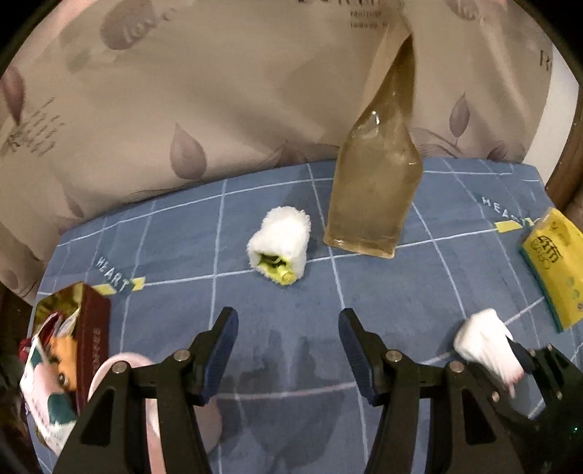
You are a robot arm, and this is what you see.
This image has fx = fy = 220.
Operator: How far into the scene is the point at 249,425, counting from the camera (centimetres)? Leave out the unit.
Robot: 14
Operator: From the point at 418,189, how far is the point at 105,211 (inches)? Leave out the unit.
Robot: 21
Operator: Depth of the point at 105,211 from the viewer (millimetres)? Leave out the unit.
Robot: 317
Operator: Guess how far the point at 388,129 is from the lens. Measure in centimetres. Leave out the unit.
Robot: 12
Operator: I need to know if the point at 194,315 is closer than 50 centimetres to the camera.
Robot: yes
